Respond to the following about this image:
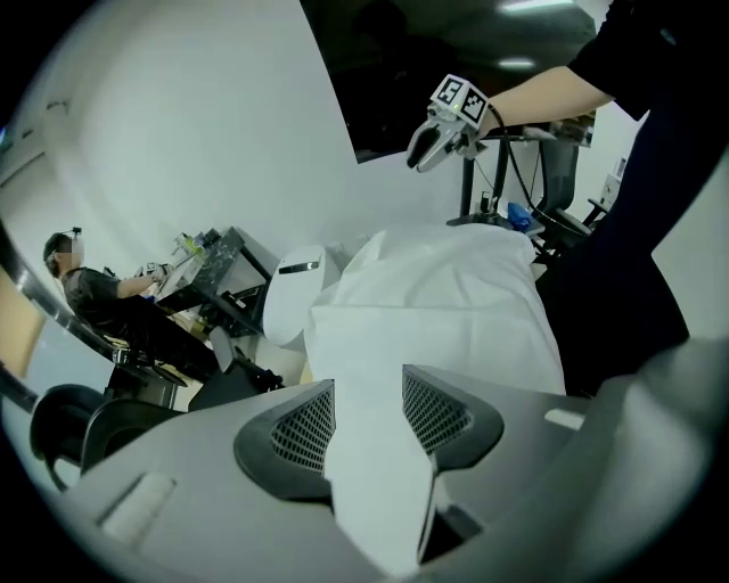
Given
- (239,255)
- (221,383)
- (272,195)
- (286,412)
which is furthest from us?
(239,255)

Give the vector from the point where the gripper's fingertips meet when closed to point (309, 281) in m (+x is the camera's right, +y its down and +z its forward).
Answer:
(-0.332, -0.079, 0.826)

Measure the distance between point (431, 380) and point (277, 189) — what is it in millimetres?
1106

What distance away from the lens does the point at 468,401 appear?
0.061 meters

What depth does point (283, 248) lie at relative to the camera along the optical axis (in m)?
1.142

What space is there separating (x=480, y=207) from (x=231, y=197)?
1333 millimetres

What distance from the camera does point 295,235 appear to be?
3.526 ft

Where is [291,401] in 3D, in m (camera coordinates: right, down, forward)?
(-0.038, 0.057, 0.072)

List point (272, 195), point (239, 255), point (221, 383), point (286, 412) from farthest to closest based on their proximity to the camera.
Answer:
point (239, 255) > point (272, 195) > point (221, 383) > point (286, 412)

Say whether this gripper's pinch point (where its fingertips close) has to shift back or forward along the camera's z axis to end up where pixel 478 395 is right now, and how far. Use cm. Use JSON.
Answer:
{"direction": "back", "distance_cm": 4.7}

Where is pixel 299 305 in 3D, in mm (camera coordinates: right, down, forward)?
(-358, 102, 866)

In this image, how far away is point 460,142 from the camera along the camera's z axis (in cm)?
25.0

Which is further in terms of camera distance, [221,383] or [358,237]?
[358,237]

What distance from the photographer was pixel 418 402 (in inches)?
3.62

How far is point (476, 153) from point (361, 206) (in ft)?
2.586

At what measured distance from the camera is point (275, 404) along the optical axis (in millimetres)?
66

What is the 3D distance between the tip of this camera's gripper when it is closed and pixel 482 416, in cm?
7.0

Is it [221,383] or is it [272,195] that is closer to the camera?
[221,383]

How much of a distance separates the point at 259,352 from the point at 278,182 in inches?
51.63

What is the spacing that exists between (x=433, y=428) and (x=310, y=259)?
1.044 meters

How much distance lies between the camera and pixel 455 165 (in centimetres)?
82.2

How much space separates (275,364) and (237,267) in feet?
2.708

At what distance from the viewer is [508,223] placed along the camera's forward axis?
657mm

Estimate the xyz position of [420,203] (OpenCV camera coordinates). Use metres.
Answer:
(0.340, -0.528, 1.003)

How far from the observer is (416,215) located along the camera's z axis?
42.08 inches

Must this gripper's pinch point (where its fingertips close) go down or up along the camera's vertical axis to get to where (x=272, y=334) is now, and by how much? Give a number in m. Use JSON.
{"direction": "down", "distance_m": 0.196}
